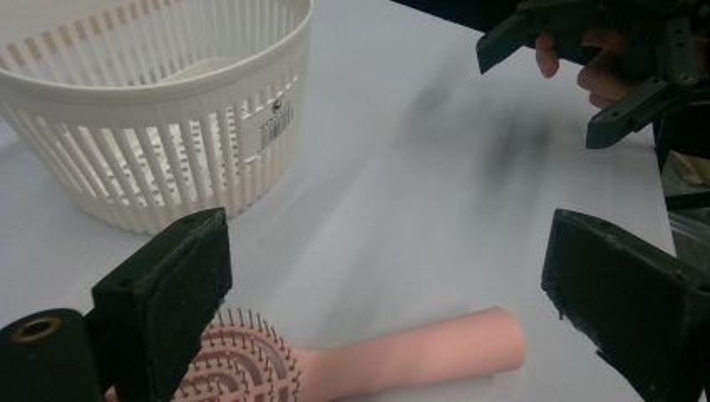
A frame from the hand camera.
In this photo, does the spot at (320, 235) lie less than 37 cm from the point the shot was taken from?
yes
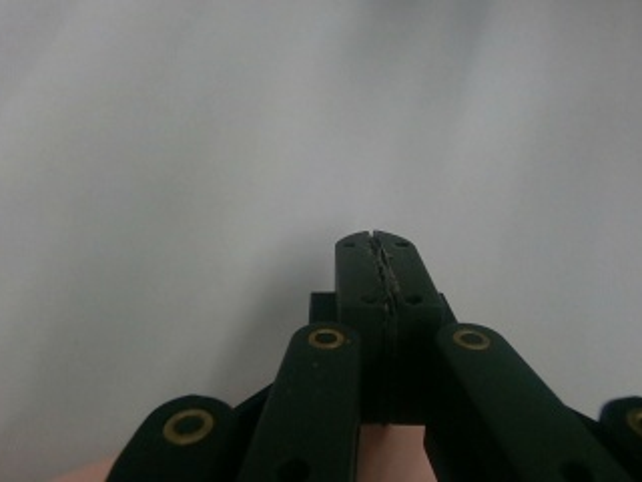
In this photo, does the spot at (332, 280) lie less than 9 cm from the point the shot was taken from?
no
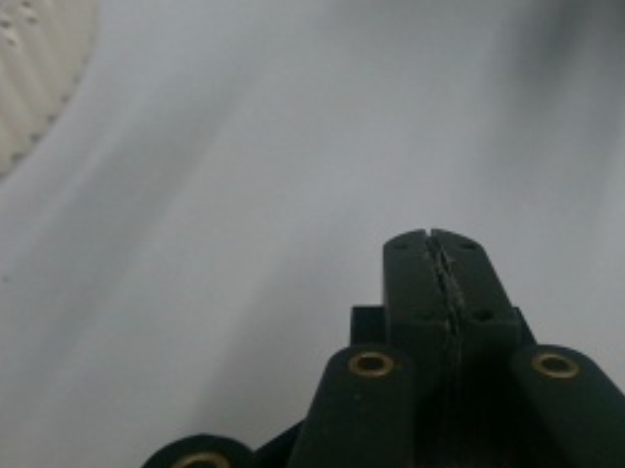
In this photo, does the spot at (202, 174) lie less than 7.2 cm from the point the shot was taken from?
no
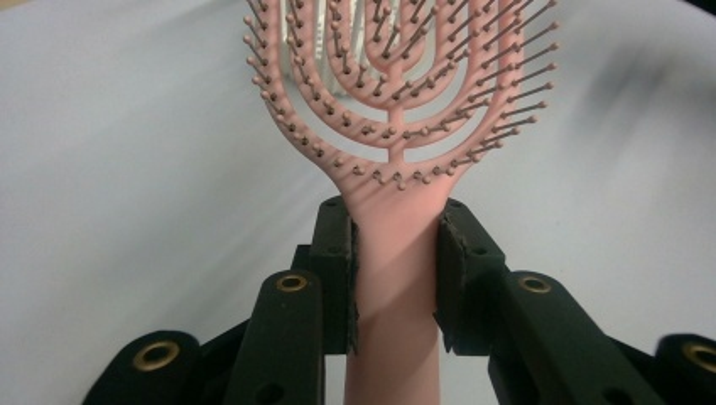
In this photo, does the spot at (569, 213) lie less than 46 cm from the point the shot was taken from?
yes
